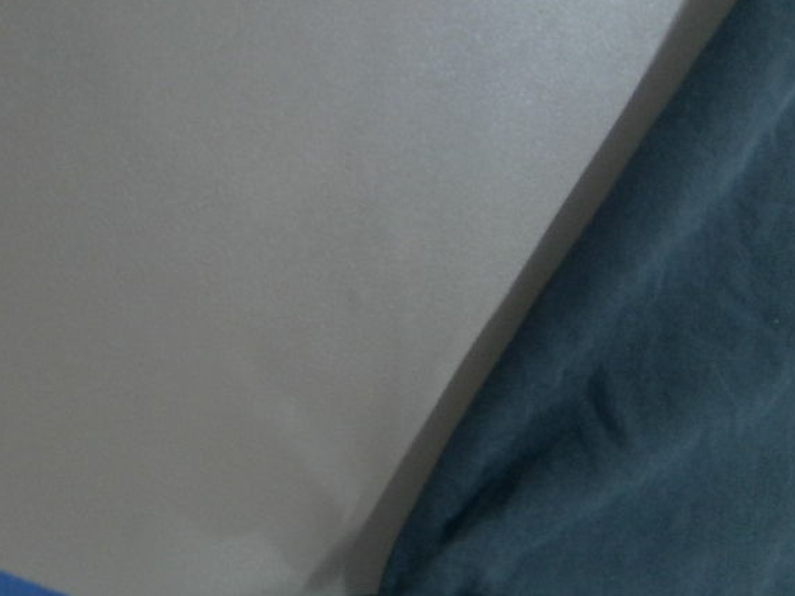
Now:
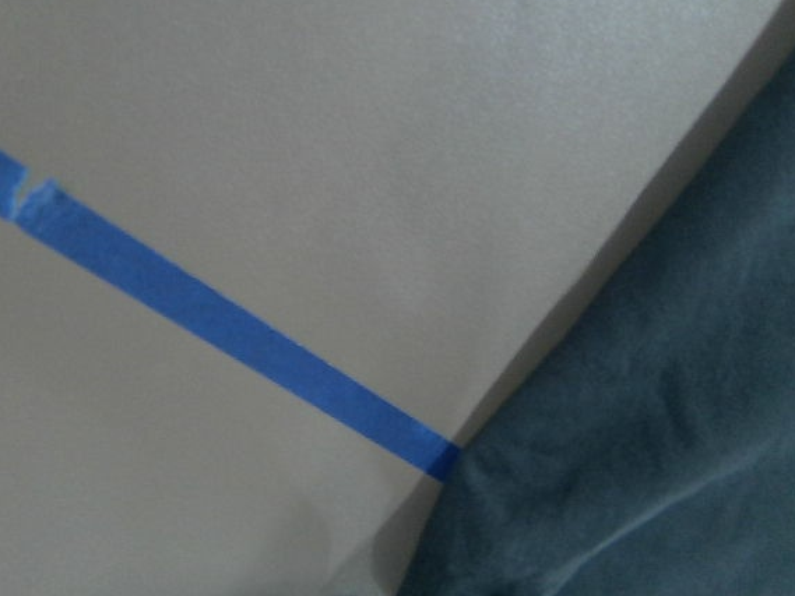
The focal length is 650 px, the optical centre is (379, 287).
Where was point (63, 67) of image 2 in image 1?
out of view
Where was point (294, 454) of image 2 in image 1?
out of view
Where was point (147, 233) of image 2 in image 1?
[7, 554]
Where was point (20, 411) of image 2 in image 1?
out of view
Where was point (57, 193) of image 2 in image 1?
out of view
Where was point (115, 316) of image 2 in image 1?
out of view
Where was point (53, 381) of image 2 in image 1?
out of view
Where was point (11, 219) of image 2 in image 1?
out of view
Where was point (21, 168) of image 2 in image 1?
out of view
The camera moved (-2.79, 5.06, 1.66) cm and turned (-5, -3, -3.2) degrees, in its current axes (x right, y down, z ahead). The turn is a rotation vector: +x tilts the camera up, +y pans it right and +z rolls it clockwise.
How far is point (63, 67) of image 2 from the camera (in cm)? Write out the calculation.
Same point in image 1: out of view, so can't triangulate
Depth ~ 11.6 cm
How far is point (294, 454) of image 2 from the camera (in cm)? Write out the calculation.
Same point in image 1: out of view, so can't triangulate
Depth ~ 15.4 cm
